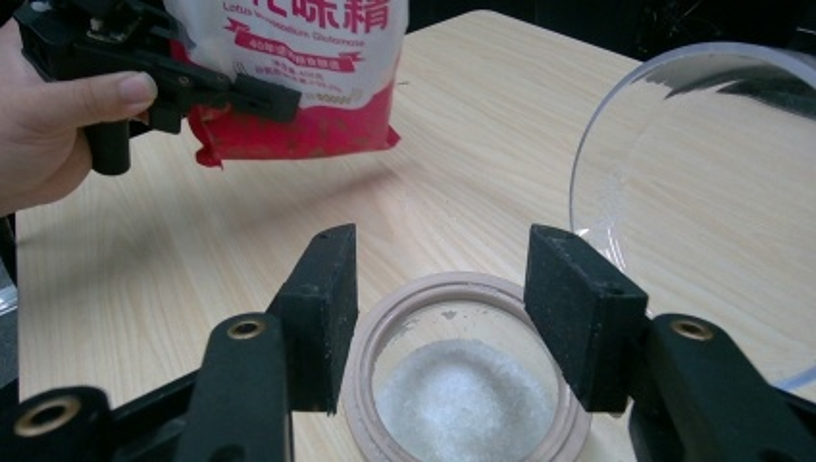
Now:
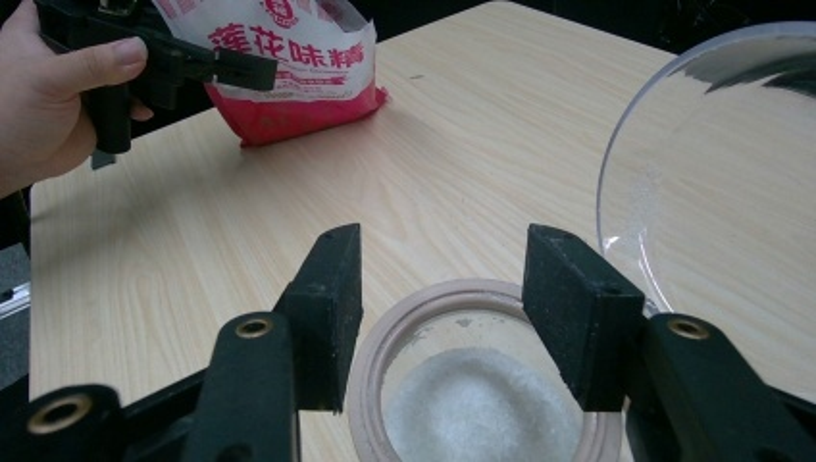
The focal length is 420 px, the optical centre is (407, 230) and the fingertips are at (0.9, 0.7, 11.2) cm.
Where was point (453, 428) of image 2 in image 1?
[440, 412]
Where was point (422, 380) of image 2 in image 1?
[409, 369]
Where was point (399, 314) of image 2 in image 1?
[386, 307]
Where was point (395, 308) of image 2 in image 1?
[382, 302]
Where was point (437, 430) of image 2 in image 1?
[425, 414]
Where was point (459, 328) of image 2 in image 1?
[444, 320]
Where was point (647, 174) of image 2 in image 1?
[614, 173]
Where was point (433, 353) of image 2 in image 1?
[420, 344]
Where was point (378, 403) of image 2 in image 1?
[369, 388]
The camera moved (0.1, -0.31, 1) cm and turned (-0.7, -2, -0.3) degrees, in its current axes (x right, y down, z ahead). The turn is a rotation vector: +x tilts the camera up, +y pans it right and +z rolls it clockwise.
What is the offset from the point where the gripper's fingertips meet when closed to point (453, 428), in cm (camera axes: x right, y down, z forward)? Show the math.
Match in image 1: (440, 412)
Lens distortion: small
With the camera's turn undone = (440, 412) rotated by (0.7, 2, 0.3) degrees = (454, 407)
Parallax in y = 407 - 428 = -21 px
Pixels from centre = 407 - 230 = 177 px
Depth = (focal length × move down - pixels from centre × move ahead) / parallax = (420 × (-0.31) - 177 × 1) / (-21) = (-130.2 - 177) / (-21) = -307.2 / (-21) = 14.6 cm
Right of the camera = (x - centre x) × depth / focal length = (453 - 407) × 14.6 / 420 = 1.6 cm
Down from the camera = (y - centre y) × depth / focal length = (428 - 230) × 14.6 / 420 = 6.9 cm
Offset = (right, down, depth) - fingertips = (1.6, 6.9, 14.6) - (0.9, 0.7, 11.2) = (0.7, 6.2, 3.4) cm
Between the fingers? no
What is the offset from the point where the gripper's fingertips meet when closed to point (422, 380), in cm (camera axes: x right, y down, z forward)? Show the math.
Match in image 1: (409, 369)
Lens distortion: small
With the camera's turn undone = (409, 369) rotated by (0.7, 2, 0.3) degrees = (423, 363)
Parallax in y = 363 - 380 = -17 px
Pixels from centre = 363 - 230 = 133 px
Depth = (focal length × move down - pixels from centre × move ahead) / parallax = (420 × (-0.31) - 133 × 1) / (-17) = (-130.2 - 133) / (-17) = -263.2 / (-17) = 15.5 cm
Right of the camera = (x - centre x) × depth / focal length = (422 - 407) × 15.5 / 420 = 0.6 cm
Down from the camera = (y - centre y) × depth / focal length = (380 - 230) × 15.5 / 420 = 5.5 cm
Offset = (right, down, depth) - fingertips = (0.6, 5.5, 15.5) - (0.9, 0.7, 11.2) = (-0.3, 4.8, 4.3) cm
Between the fingers? no
